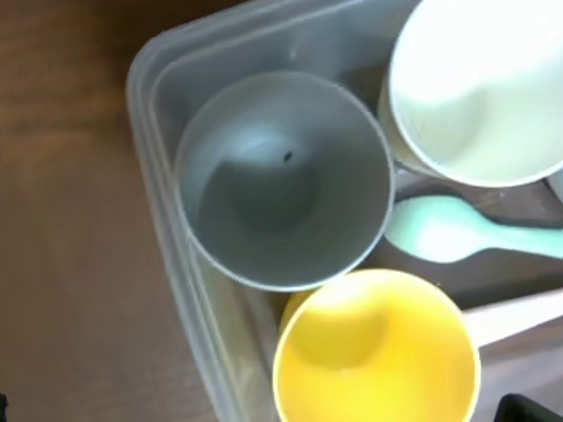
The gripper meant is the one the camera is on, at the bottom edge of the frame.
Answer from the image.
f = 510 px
Getting the TCP in line with the grey cup at x=286, y=169 takes 1.9 cm to the right and 0.3 cm up.
The lateral offset of the mint-green plastic spoon at x=441, y=231 from the gripper fingertips is 9.9 cm to the right.
The yellow cup at x=379, y=359 lies to the gripper's right.
The camera's distance to the grey cup at x=286, y=169 comes out to 22.1 cm.
The z-distance from the camera to the mint-green plastic spoon at x=441, y=231 is 25.1 cm.
The yellow cup at x=379, y=359 appears at a camera distance of 21.0 cm.
